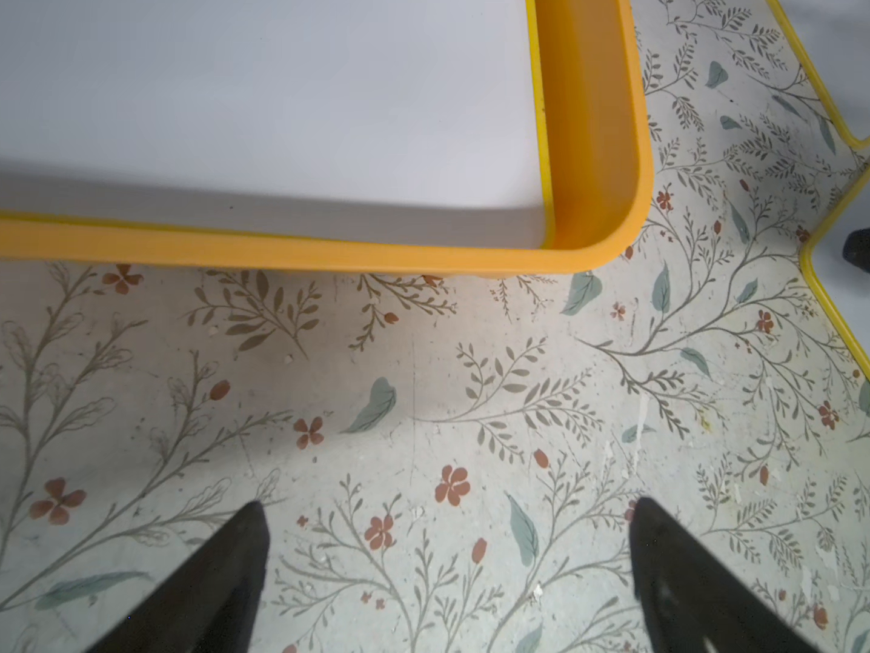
1. gripper pushed 150 mm where it points... still short of the whiteboard near <266, 78>? True or false?
False
2. What side-to-side motion aligns the claw with the whiteboard near <266, 78>?
Left 70 mm
